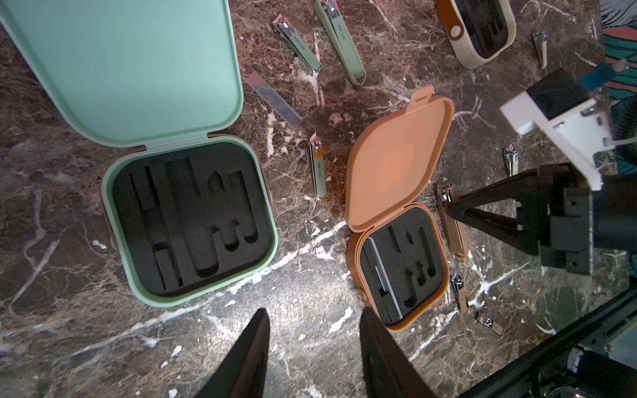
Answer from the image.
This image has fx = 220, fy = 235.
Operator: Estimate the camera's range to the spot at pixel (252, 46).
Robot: 206 mm.
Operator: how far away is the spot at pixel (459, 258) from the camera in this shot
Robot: 289 mm.
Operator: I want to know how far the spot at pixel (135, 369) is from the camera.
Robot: 168 mm.
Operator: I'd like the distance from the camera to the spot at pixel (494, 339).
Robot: 308 mm.
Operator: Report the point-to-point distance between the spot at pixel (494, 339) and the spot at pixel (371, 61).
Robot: 381 mm.
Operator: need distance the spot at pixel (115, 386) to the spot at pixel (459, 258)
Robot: 362 mm.
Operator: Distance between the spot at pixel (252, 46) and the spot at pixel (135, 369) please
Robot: 267 mm.
